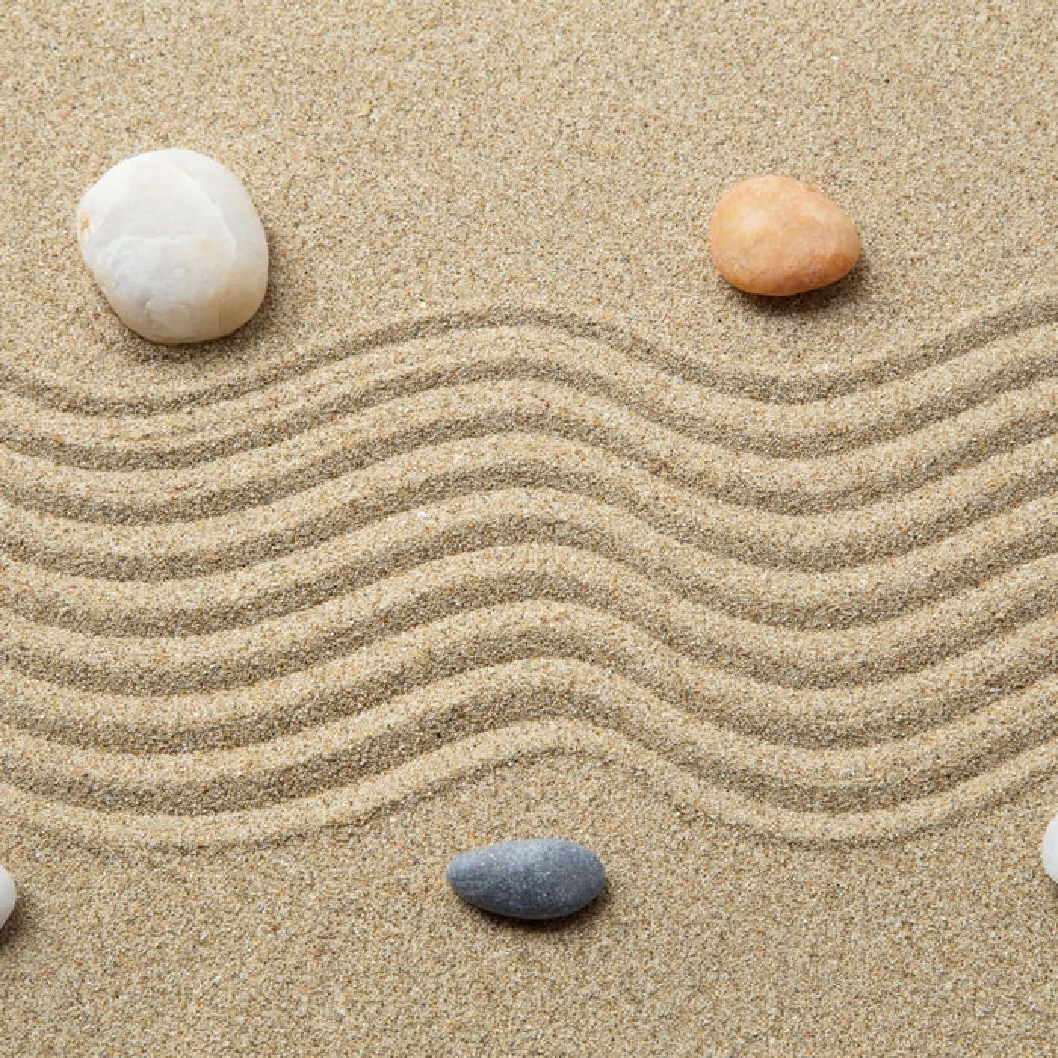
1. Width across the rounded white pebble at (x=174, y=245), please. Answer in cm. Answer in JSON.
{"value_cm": 3.7}
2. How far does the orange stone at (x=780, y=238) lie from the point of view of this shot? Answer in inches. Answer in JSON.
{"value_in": 14.2}
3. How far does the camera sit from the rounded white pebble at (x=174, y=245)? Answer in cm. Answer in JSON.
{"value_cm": 35.8}
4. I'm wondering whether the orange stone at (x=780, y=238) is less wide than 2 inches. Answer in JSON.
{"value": true}
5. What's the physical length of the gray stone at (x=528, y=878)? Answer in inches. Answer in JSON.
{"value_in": 1.2}
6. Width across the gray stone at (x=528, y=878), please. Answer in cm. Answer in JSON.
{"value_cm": 1.6}
